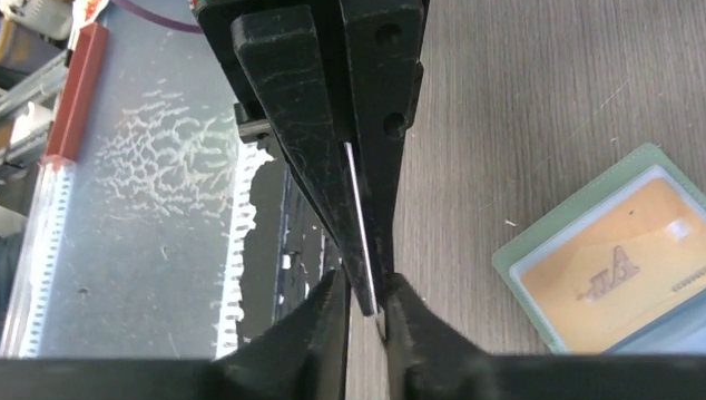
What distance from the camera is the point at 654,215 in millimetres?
226

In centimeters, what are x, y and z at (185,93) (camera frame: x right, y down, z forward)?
(-18.3, -11.6, 54.1)

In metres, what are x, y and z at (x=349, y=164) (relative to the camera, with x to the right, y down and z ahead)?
(-0.001, -0.012, 0.166)

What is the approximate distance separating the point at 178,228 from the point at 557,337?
369mm

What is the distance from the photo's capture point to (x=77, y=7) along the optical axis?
80.6 centimetres

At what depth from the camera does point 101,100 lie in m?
0.67

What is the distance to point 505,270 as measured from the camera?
270mm

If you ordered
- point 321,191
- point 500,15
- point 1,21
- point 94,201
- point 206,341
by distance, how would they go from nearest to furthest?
point 321,191, point 500,15, point 206,341, point 94,201, point 1,21

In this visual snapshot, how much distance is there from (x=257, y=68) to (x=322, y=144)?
3.4 cm

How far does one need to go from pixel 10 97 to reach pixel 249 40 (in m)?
0.92

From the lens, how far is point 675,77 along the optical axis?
249mm

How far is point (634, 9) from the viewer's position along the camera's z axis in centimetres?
27.3

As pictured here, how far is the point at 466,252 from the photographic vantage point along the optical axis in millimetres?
294

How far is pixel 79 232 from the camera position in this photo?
606 millimetres

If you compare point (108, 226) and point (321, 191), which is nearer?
point (321, 191)

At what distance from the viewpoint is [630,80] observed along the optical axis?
26.3 centimetres

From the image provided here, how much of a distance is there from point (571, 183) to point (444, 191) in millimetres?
79

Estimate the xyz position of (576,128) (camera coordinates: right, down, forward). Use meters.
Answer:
(0.128, -0.041, 0.273)

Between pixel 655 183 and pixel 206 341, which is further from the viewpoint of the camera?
pixel 206 341

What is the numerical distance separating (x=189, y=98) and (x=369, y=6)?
444 mm

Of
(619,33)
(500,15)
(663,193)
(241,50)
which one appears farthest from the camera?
(500,15)

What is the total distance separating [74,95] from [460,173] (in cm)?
59.6

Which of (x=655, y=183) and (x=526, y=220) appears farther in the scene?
(x=526, y=220)
